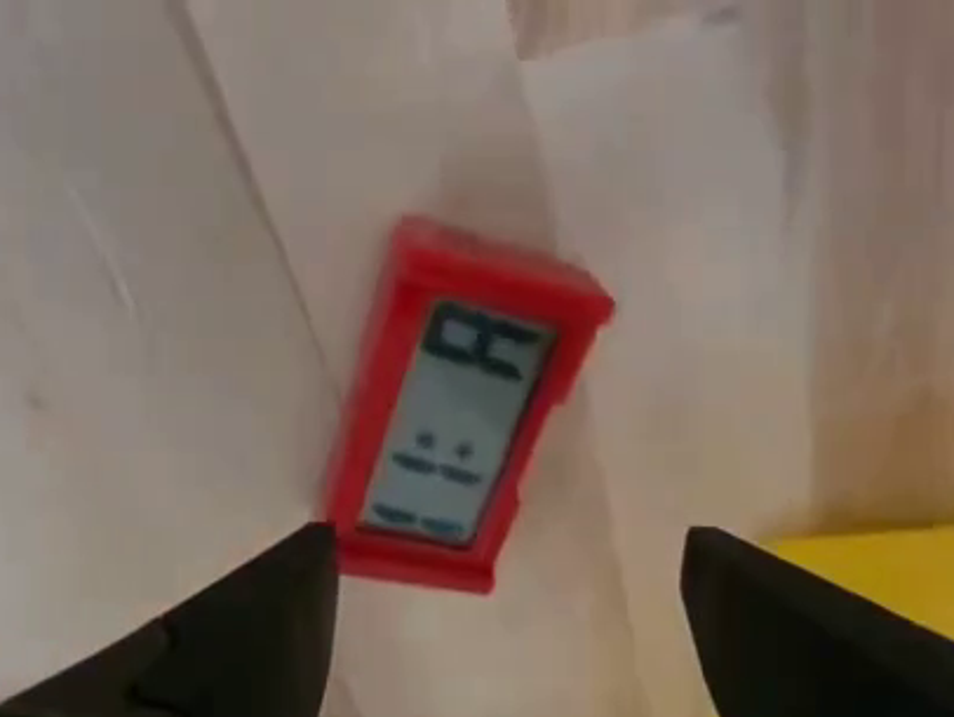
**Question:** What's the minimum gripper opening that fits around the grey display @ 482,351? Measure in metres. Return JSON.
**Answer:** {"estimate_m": 0.021}

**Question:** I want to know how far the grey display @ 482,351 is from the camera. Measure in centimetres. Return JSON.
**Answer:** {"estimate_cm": 12.4}

